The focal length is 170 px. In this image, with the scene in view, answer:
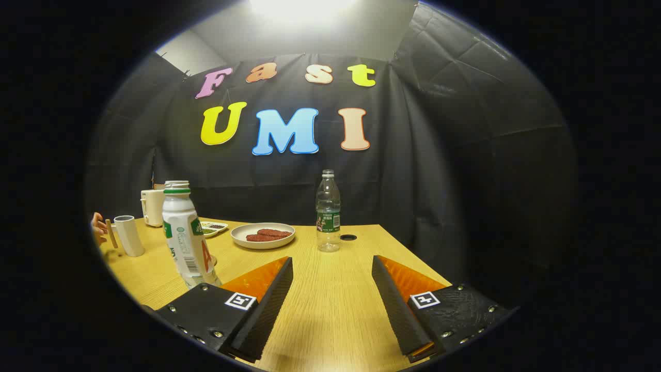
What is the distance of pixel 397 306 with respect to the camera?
69 mm

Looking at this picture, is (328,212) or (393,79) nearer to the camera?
(328,212)

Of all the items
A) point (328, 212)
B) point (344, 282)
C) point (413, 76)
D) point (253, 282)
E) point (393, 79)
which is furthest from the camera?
point (393, 79)

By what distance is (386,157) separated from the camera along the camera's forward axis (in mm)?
871

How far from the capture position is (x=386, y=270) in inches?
4.45

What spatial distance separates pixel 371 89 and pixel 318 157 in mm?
622

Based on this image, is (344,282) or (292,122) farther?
(292,122)

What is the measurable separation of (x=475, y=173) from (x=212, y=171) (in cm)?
134.0

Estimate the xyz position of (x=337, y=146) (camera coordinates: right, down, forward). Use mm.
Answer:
(15, -275, 865)

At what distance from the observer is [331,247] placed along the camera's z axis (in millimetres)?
406

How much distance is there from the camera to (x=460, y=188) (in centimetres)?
55.7

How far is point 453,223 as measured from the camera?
22.51 inches

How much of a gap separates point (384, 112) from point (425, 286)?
100.4cm

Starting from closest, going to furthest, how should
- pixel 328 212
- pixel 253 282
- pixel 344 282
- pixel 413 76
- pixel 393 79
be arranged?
pixel 253 282
pixel 344 282
pixel 328 212
pixel 413 76
pixel 393 79

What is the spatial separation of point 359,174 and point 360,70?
0.846 metres

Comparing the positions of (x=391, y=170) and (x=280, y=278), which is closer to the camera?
(x=280, y=278)

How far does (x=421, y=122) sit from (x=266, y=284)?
0.918 metres

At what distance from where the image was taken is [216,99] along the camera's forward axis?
835 millimetres

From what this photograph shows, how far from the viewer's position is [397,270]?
4.45 inches

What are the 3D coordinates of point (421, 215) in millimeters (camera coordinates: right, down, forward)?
(413, 124, 726)

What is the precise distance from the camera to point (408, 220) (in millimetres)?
791

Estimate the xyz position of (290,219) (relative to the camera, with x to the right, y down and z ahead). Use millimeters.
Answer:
(-235, 167, 869)

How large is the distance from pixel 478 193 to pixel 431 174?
0.254 meters
